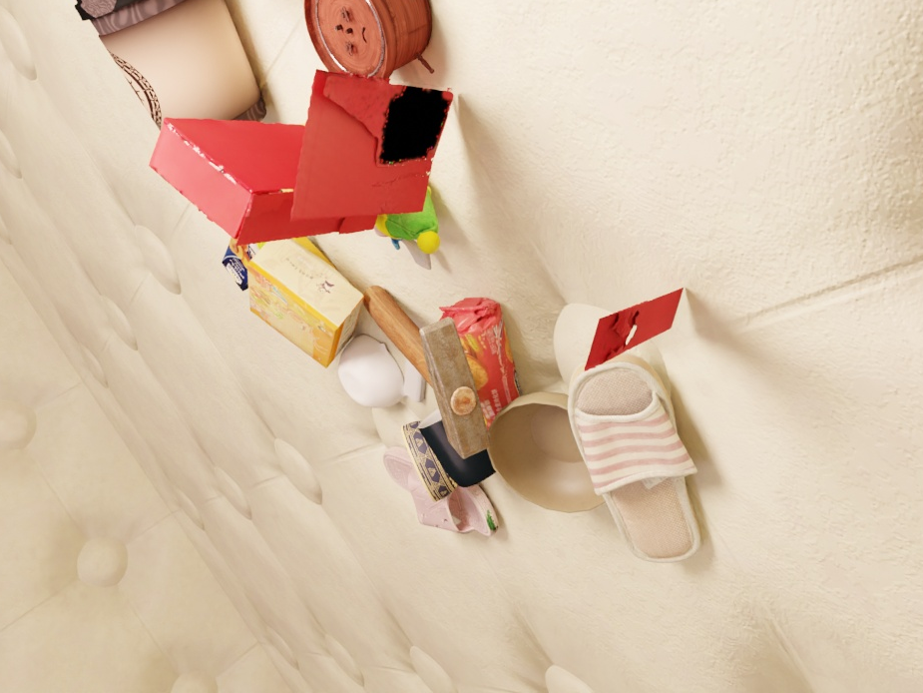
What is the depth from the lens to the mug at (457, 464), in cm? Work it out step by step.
Edge pixels: (434, 413), (482, 481)
Real span parallel to the image plane ≈ 10.8 cm
Span in pixels = sqrt((482 - 434)^2 + (481 - 413)^2) = 83 px
Focal length ≈ 920 px
Distance = focal length * real span / span in pixels = 920 * 10.8 / 83 = 119.7 cm
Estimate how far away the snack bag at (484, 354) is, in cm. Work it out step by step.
Edge pixels: (465, 298), (509, 404)
Real span parallel to the image plane ≈ 13.3 cm
Span in pixels = sqrt((509 - 465)^2 + (404 - 298)^2) = 115 px
Distance = focal length * real span / span in pixels = 920 * 13.3 / 115 = 106.4 cm
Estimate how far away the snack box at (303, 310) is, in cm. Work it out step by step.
Edge pixels: (245, 249), (353, 332)
Real span parallel to the image plane ≈ 18.6 cm
Span in pixels = sqrt((353 - 245)^2 + (332 - 249)^2) = 136 px
Distance = focal length * real span / span in pixels = 920 * 18.6 / 136 = 125.8 cm
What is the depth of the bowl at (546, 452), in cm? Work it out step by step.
Edge pixels: (525, 394), (566, 513)
Real span parallel to the image plane ≈ 13.9 cm
Span in pixels = sqrt((566 - 525)^2 + (513 - 394)^2) = 126 px
Distance = focal length * real span / span in pixels = 920 * 13.9 / 126 = 101.5 cm
